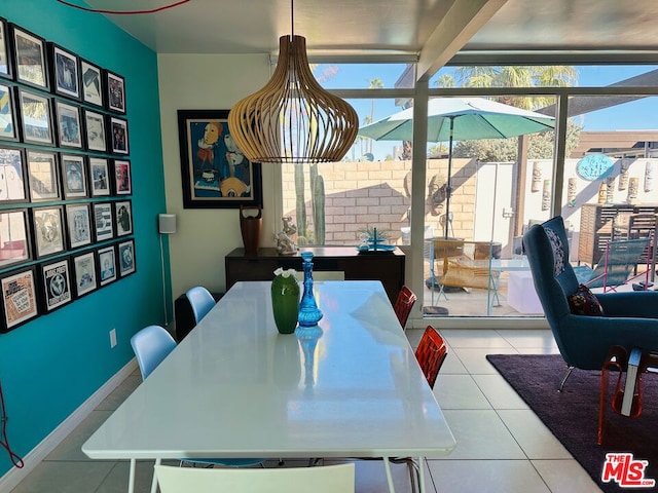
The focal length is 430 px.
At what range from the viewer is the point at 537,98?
4047 mm

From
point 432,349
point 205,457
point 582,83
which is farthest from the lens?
point 582,83

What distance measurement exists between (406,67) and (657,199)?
2701mm

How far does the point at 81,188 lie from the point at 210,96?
1.63m

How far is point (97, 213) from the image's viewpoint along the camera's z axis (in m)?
2.84

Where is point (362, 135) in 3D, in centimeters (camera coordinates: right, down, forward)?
(31, -105, 407)

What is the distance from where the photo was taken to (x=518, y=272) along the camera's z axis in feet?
14.1

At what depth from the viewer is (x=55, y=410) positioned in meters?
2.44

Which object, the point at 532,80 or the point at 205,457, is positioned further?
the point at 532,80

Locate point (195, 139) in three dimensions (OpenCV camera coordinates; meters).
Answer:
(-1.21, -0.97, 3.91)

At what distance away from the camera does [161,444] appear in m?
1.16

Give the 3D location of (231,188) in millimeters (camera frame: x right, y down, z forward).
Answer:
(-895, -535, 3979)

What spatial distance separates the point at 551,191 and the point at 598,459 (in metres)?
2.64

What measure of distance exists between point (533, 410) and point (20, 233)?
3.07 meters

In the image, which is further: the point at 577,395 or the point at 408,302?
the point at 577,395

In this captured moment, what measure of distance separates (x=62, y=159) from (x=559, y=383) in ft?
11.6

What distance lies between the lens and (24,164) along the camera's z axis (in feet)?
7.02

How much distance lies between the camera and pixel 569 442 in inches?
93.4

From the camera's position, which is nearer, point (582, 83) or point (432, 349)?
point (432, 349)

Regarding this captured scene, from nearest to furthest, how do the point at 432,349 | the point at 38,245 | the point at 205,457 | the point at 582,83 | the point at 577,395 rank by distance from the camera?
the point at 205,457 → the point at 432,349 → the point at 38,245 → the point at 577,395 → the point at 582,83

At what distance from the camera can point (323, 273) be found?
3.63 meters

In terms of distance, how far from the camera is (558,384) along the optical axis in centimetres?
303

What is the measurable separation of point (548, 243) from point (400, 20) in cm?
186
